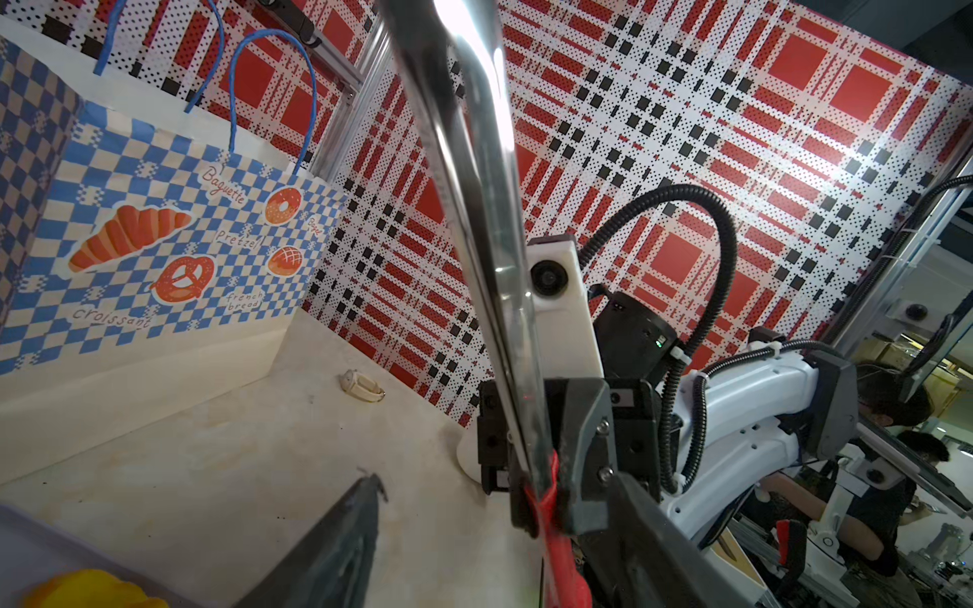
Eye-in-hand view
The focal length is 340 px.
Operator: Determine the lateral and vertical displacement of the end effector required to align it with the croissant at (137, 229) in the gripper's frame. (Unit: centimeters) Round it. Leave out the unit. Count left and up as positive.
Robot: (25, 2)
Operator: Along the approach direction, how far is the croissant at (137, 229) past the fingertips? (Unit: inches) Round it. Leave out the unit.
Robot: 7
